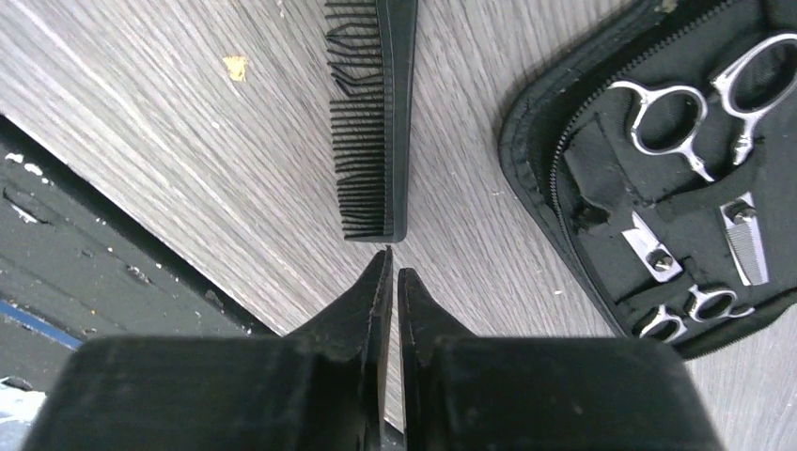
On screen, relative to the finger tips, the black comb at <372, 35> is higher.
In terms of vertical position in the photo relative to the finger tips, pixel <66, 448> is further down.
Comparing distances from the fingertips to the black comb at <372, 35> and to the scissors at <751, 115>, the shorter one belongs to the black comb.
